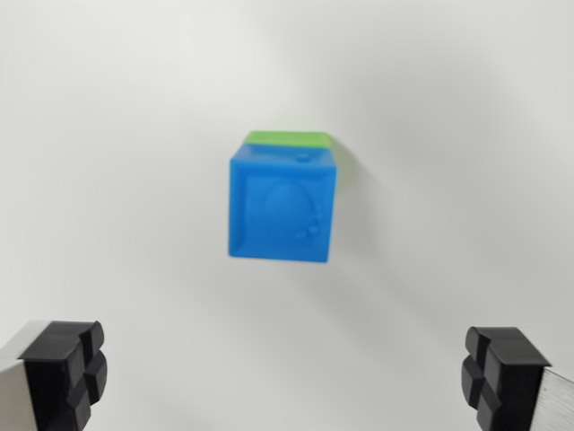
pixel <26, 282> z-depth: 36.2 centimetres.
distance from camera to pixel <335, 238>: 35.5 centimetres.
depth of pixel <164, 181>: 34.1 centimetres.
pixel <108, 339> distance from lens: 37.6 centimetres.
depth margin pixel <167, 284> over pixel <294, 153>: 10.7 centimetres.
